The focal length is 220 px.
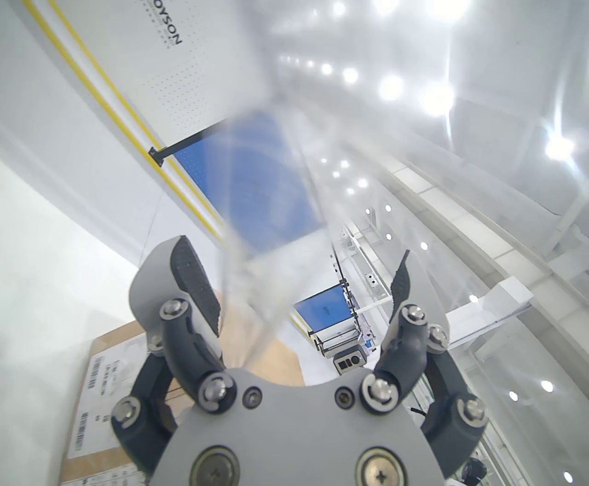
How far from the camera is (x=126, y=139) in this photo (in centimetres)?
149.6

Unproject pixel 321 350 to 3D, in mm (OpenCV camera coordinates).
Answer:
(494, 2513, 5103)

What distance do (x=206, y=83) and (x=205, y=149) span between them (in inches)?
19.68

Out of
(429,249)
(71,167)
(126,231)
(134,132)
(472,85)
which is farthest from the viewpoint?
(429,249)

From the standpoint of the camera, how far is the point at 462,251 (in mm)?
7745

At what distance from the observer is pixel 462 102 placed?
6.696 meters

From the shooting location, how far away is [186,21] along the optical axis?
129.3 centimetres

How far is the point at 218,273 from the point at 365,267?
29.951 feet

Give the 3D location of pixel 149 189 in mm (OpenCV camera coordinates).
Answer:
(-1072, -383, 1524)

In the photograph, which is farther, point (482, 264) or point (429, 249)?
point (429, 249)

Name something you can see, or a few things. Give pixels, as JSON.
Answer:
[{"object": "tape", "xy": [271, 207]}]

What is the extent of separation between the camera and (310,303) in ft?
12.871

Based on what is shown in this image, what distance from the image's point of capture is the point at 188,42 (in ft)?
4.520

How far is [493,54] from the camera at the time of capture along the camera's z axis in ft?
15.605

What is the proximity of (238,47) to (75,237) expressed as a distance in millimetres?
1799

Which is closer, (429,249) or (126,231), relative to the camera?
(126,231)

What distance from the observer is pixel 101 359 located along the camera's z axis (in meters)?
0.233

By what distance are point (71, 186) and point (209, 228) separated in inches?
49.76
